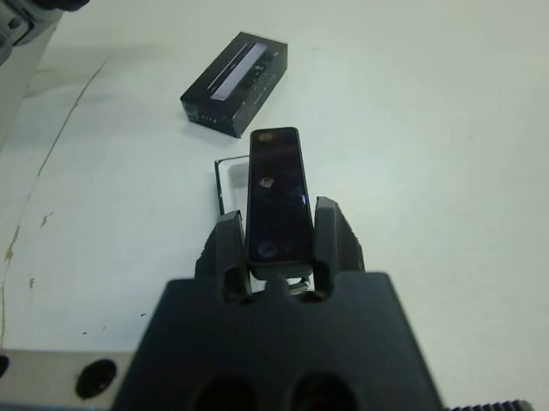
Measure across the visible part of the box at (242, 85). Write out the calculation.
Physical size ≈ 5.9 cm
Endpoints: (211, 64), (264, 100)
Apparent size = √((264 − 211)² + (100 − 64)²) = 64 px
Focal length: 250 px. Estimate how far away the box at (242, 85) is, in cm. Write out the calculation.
Depth = focal length × physical size / apparent size = 250 × 5.9 / 64 = 23.0 cm
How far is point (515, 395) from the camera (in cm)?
15.2
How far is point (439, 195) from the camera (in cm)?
21.5
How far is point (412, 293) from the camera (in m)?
0.178
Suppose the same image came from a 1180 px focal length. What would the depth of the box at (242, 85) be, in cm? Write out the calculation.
Depth = focal length × physical size / apparent size = 1180 × 5.9 / 64 = 108.8 cm
